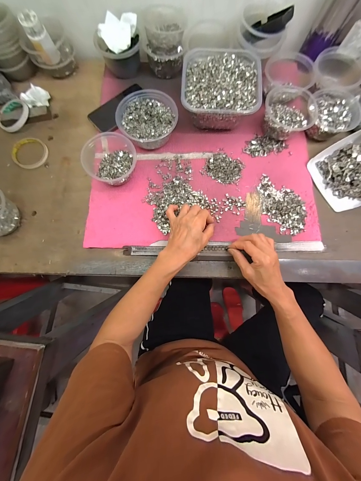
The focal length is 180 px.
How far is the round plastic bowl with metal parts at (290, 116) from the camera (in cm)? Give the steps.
Endpoints: (284, 85), (284, 140)
True span ≈ 12.9 cm
Span in pixels = 140 − 85 = 55 px
Distance = focal length × true span / span in pixels = 180 × 12.9 / 55 = 42.2 cm
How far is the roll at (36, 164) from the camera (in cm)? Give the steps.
Endpoints: (11, 153), (49, 153)
True span ≈ 9.5 cm
Span in pixels = 49 − 11 = 38 px
Distance = focal length × true span / span in pixels = 180 × 9.5 / 38 = 45.0 cm
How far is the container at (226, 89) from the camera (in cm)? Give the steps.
Endpoints: (221, 48), (221, 130)
True span ≈ 19.4 cm
Span in pixels = 130 − 48 = 82 px
Distance = focal length × true span / span in pixels = 180 × 19.4 / 82 = 42.6 cm
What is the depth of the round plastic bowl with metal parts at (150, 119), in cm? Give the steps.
Endpoints: (115, 119), (178, 119)
True span ≈ 15.0 cm
Span in pixels = 178 − 115 = 63 px
Distance = focal length × true span / span in pixels = 180 × 15.0 / 63 = 42.9 cm
